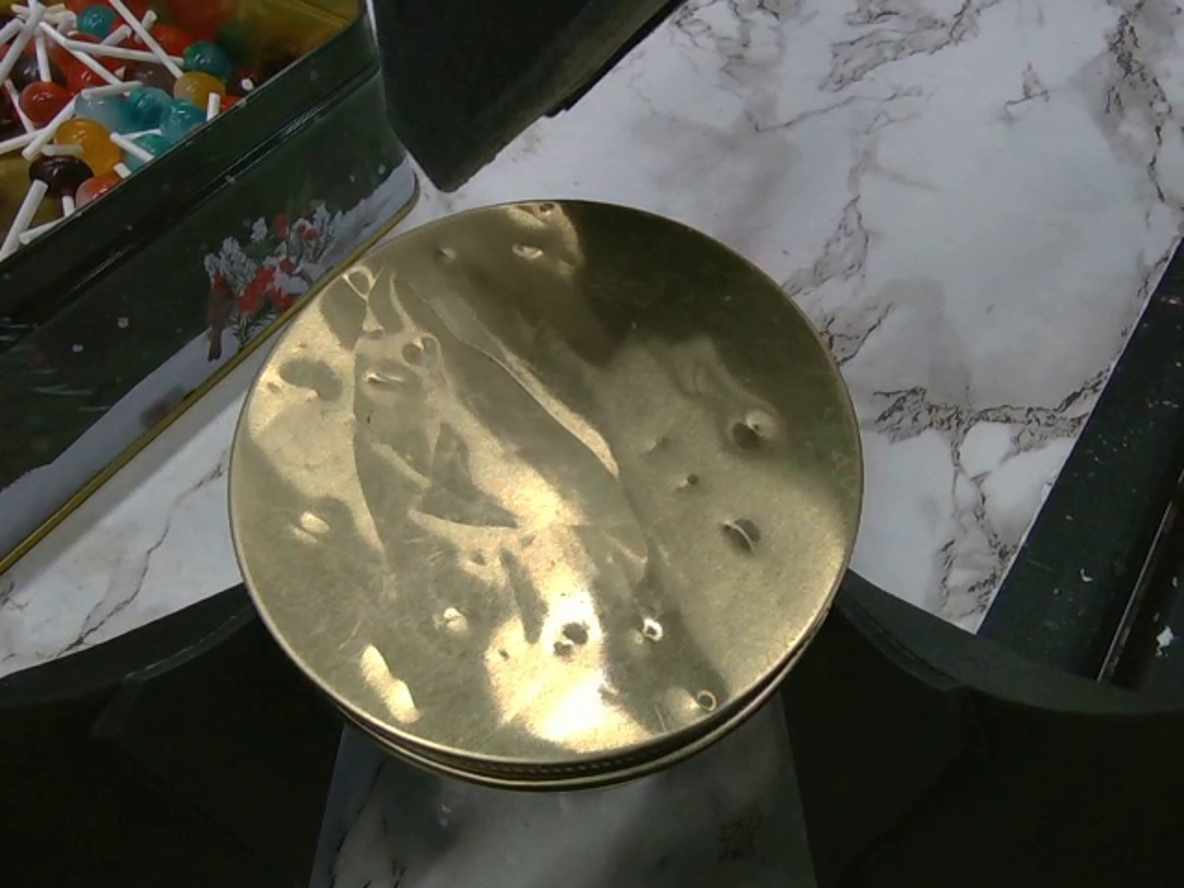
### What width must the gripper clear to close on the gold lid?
around 7.8 cm

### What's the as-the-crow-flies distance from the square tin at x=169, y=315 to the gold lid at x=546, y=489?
around 11.7 cm

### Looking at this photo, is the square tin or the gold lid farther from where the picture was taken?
the square tin

